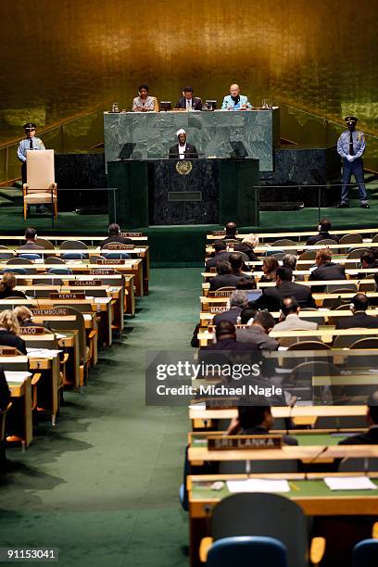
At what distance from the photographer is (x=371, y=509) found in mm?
6180

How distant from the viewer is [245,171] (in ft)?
62.4

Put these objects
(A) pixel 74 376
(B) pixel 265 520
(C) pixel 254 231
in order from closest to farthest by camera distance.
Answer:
(B) pixel 265 520 → (A) pixel 74 376 → (C) pixel 254 231

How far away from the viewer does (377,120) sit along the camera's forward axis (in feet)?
82.1

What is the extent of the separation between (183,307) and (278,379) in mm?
7138

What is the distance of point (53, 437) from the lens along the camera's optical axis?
9930 mm

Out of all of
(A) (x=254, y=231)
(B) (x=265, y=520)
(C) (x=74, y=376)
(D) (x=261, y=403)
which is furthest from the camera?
(A) (x=254, y=231)

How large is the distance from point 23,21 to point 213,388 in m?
18.4

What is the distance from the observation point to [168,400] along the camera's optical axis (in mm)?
11094

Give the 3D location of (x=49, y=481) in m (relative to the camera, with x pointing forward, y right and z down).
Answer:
(8.75, -1.08, 1.53)

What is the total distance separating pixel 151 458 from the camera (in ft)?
30.6

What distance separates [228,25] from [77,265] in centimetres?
1165

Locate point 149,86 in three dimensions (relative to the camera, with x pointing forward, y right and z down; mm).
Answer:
(25281, -877, -4386)

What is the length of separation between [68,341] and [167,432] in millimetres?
1508

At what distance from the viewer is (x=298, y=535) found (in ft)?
18.8

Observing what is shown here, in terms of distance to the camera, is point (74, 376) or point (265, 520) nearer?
point (265, 520)

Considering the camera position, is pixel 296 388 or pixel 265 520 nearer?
pixel 265 520

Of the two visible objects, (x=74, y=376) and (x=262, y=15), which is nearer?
(x=74, y=376)

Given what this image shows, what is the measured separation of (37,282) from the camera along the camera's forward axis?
46.0 ft

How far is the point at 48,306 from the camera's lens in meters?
12.4

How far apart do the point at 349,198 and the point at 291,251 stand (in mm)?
7249

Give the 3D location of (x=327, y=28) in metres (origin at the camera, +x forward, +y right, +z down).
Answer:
(24.86, 3.03, -5.59)

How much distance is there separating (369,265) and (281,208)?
8171 mm
